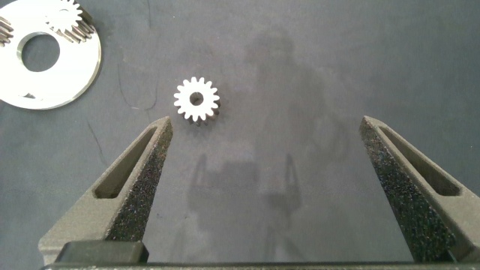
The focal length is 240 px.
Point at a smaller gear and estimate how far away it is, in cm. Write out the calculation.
Location: (197, 103)
Edges: (196, 80), (196, 124)
Span in the image = 124 - 80 = 44 px
Real span ≈ 4.9 cm
Distance from the camera = focal length · real span / span in the image = 240 · 4.9 / 44 = 26.7 cm
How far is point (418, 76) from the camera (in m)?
0.32
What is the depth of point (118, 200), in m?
0.08
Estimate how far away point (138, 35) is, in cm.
30.5
